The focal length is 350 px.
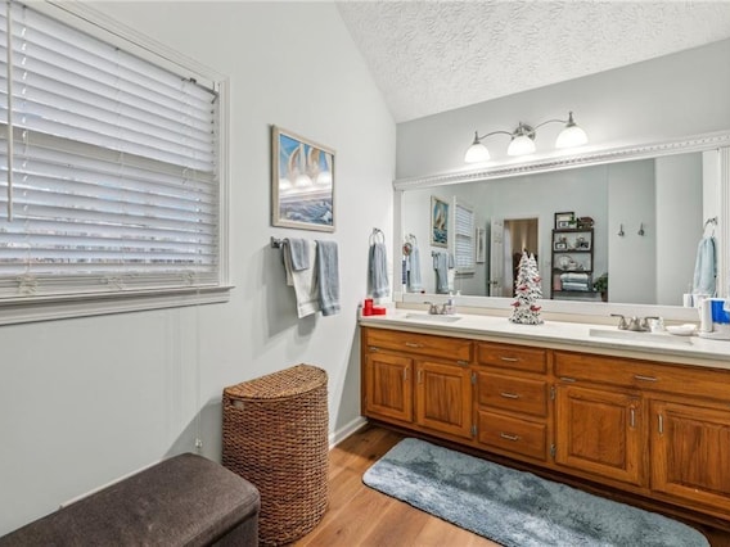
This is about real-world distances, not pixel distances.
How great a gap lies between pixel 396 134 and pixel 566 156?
144cm

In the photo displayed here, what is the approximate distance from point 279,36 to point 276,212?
1.04 m

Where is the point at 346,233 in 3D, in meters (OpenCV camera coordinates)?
(-0.14, -0.30, 2.66)

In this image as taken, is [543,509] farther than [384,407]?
No

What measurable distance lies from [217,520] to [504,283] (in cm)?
237

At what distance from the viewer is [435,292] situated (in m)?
3.12

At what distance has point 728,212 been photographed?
2.07m

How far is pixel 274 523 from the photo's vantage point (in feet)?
5.38

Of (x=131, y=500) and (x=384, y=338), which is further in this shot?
(x=384, y=338)

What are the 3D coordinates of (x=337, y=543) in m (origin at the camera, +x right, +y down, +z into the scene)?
(-0.13, 1.26, 1.65)

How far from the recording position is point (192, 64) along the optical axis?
165 cm

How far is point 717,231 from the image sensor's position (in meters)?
2.10

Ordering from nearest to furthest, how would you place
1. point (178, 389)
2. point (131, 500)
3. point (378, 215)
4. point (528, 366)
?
point (131, 500)
point (178, 389)
point (528, 366)
point (378, 215)

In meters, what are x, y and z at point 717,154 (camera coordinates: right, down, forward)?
(2.10, -0.71, 2.11)

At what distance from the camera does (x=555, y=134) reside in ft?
8.49

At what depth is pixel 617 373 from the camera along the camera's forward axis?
6.16ft

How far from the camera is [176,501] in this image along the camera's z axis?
1200 millimetres

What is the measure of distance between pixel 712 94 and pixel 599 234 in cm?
99

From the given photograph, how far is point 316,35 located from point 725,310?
2.86 metres

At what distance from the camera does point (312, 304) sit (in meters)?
2.24

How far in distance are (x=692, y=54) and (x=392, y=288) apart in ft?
8.37

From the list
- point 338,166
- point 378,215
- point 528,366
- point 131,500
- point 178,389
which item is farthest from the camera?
point 378,215

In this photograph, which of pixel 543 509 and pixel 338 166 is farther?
pixel 338 166
